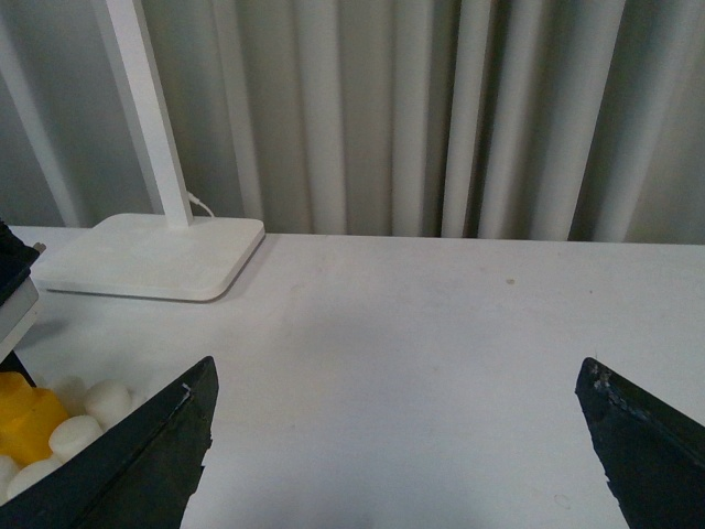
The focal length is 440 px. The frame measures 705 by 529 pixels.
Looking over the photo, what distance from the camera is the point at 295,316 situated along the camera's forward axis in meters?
0.404

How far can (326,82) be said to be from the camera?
0.485m

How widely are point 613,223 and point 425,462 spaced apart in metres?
0.409

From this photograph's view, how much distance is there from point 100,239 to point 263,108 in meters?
0.244

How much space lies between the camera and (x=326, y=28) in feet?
1.501

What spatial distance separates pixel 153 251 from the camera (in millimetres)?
474

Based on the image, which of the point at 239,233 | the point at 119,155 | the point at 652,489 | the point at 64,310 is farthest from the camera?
the point at 119,155

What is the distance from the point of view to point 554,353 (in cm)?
35.7

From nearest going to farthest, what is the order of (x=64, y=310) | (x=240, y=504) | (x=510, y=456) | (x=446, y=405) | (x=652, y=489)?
(x=652, y=489) < (x=240, y=504) < (x=510, y=456) < (x=446, y=405) < (x=64, y=310)

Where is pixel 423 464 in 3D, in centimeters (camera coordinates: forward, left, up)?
(27.2, -4.4, -12.1)

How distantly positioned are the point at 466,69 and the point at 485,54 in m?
0.024

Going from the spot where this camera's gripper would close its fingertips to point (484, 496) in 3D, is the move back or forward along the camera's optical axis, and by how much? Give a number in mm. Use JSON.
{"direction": "forward", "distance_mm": 153}

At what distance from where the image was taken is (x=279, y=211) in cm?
59.8

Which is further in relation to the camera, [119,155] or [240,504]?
[119,155]

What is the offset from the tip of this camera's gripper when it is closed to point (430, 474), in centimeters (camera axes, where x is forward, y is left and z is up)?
(16.6, -3.9, -10.2)

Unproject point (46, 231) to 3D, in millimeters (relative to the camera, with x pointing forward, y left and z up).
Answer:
(571, 402, 50)

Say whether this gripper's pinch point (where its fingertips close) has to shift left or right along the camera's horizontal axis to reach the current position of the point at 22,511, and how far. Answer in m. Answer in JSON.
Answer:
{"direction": "left", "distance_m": 0.052}

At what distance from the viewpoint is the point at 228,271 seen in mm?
434

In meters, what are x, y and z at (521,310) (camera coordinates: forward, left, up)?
(0.407, -0.157, -0.038)

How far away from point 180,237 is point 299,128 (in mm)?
193

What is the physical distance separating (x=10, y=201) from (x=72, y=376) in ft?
1.445

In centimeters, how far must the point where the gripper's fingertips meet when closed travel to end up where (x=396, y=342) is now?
27.6

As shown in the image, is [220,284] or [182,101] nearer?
[220,284]

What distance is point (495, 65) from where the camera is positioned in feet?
1.555

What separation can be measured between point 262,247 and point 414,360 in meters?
0.252

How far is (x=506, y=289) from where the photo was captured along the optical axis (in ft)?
1.431

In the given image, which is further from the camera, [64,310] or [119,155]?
[119,155]
